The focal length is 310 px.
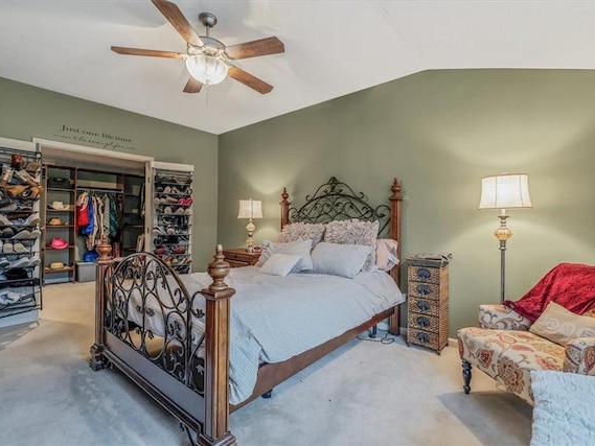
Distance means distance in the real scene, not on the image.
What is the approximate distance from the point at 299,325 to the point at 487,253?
1960mm

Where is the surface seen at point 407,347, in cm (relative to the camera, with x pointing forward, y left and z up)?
(290, -107, -120)

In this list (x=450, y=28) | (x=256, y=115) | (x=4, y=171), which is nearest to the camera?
(x=450, y=28)

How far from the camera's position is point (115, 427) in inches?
71.4

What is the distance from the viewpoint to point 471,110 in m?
2.84

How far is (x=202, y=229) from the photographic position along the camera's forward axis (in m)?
5.52

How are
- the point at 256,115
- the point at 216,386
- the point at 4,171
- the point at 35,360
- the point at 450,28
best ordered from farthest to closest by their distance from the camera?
the point at 256,115 → the point at 4,171 → the point at 35,360 → the point at 450,28 → the point at 216,386

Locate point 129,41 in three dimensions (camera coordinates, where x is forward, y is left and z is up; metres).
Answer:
(2.81, 1.49, 1.62)

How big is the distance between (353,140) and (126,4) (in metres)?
2.47

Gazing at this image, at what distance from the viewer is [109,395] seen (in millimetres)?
2149

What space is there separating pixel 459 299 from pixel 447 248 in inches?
20.1

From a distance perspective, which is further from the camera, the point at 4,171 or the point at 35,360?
the point at 4,171

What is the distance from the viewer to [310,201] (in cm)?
415

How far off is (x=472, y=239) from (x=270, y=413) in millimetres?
2309

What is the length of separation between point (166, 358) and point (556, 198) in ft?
10.5

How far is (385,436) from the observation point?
170cm

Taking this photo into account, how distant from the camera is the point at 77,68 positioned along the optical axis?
3.40 meters

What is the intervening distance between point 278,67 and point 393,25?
1.25 m

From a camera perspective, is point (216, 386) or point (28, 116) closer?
point (216, 386)

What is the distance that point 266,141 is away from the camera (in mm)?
4820

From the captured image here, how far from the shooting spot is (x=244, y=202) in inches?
174

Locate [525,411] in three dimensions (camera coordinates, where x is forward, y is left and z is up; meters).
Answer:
(1.89, -1.47, -1.21)

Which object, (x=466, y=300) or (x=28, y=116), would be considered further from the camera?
(x=28, y=116)
